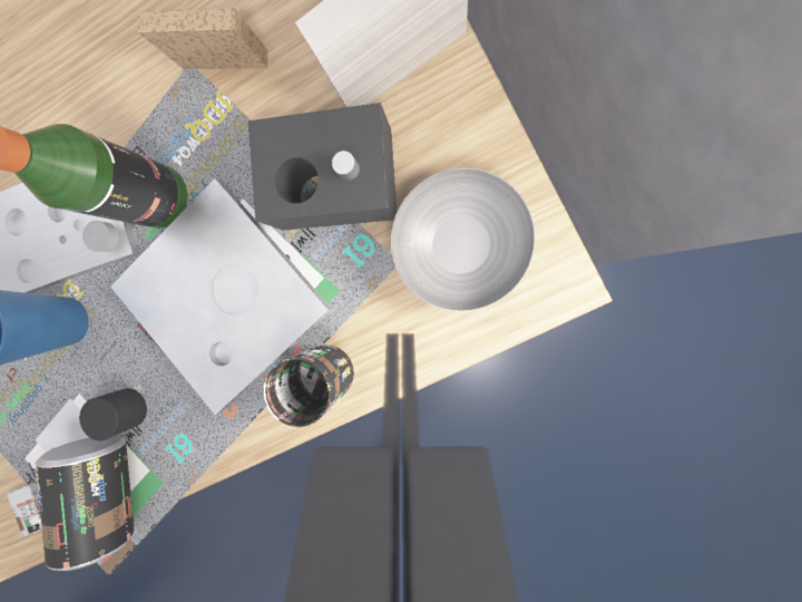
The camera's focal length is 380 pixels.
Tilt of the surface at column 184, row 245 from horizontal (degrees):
0
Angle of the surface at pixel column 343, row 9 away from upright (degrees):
90
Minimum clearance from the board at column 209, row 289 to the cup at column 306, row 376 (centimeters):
1.6
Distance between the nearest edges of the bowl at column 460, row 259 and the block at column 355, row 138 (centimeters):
0.5
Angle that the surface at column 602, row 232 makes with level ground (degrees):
90
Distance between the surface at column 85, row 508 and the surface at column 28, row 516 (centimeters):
15.9
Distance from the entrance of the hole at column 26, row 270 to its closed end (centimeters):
0.5
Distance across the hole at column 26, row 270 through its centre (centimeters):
2.7
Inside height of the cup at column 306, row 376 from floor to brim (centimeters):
7.4
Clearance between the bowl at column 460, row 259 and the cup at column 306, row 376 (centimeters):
9.8
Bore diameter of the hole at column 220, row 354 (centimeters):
2.6
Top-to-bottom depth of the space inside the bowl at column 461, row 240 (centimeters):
3.6
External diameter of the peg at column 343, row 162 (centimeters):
1.9
